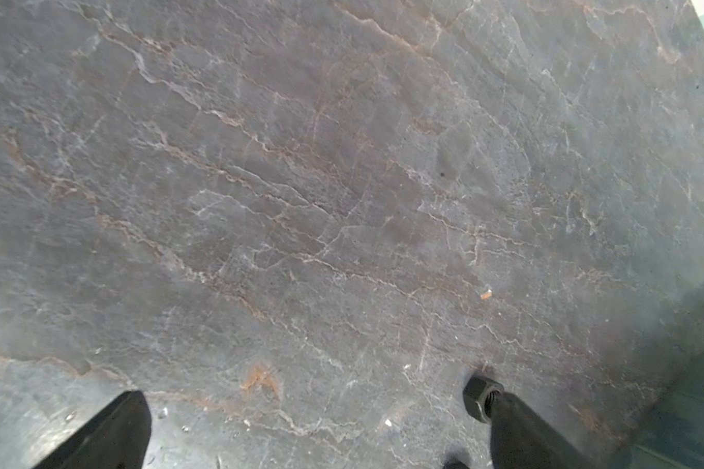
Relative to the end effector, the nut at (x=478, y=397) falls on the right.
Measured along the approach axis, the fingertips are short of the nut at (x=478, y=397) by seven centimetres.
